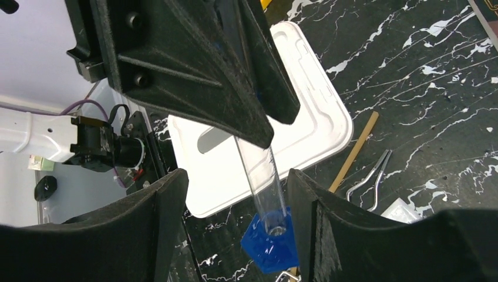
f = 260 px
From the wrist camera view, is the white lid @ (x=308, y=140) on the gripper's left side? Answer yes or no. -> No
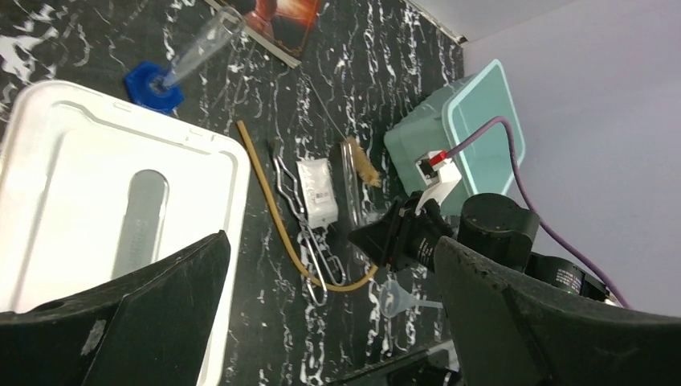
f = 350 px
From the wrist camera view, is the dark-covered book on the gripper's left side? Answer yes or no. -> Yes
